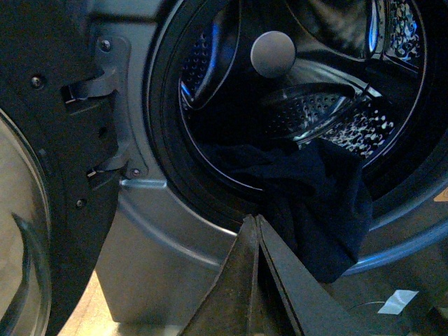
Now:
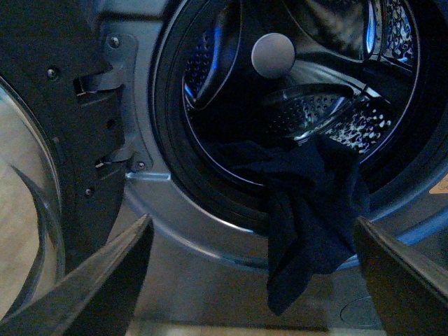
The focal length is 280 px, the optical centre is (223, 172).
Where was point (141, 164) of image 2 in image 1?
[136, 171]
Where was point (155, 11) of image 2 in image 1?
[149, 12]
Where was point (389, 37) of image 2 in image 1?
[392, 35]
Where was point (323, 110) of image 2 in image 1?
[324, 109]
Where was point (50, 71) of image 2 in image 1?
[34, 79]
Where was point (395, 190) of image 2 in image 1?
[399, 196]
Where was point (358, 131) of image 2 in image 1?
[359, 132]
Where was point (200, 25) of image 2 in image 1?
[196, 27]
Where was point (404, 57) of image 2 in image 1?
[408, 57]
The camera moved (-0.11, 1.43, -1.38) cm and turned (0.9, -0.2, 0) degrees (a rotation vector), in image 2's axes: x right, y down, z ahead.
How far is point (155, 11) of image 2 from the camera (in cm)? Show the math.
Same point in image 1: (149, 12)
Lens distortion: small
Without the rotation = (149, 12) rotated by (-0.9, 0.2, 0) degrees = (151, 18)
Parallax in y = 18 − 11 = 7 px, too small to triangulate
Estimated depth ≈ 25.9 cm
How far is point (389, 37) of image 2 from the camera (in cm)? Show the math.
Same point in image 1: (392, 35)
Lens distortion: small
Without the rotation = (392, 35) rotated by (-0.9, 0.2, 0) degrees = (392, 40)
Parallax in x = 392 − 389 = 3 px, too small to triangulate
Estimated depth ≈ 63.2 cm
